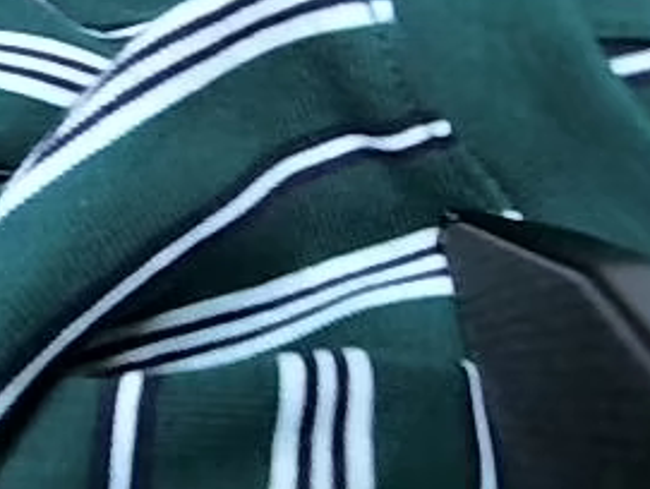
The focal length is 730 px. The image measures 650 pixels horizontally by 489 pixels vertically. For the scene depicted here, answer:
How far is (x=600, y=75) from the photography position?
0.375ft

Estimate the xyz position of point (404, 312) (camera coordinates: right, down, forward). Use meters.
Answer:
(0.010, 0.009, 0.104)

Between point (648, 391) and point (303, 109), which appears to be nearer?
point (648, 391)

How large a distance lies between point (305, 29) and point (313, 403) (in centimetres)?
5.0

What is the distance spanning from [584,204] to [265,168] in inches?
1.85

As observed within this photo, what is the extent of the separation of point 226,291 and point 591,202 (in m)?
0.054

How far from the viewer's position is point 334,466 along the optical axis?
91 mm

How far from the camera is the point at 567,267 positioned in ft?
0.257

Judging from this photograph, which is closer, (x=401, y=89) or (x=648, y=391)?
(x=648, y=391)

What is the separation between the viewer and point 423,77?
0.106 metres

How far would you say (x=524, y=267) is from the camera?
0.084 meters

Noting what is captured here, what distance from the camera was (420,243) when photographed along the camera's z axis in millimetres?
107

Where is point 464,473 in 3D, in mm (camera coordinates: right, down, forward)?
(16, 27, 96)

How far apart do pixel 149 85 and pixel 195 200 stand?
17mm

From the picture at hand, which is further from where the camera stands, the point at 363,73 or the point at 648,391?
the point at 363,73

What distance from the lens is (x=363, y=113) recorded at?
104 millimetres

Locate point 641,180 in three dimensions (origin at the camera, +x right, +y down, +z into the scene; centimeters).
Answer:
(4.4, -1.0, 11.5)

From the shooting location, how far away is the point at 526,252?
8.3 cm

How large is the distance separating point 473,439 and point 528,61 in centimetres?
5.4

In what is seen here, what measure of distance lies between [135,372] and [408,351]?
3.6 centimetres

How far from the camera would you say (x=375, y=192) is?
10.5 cm
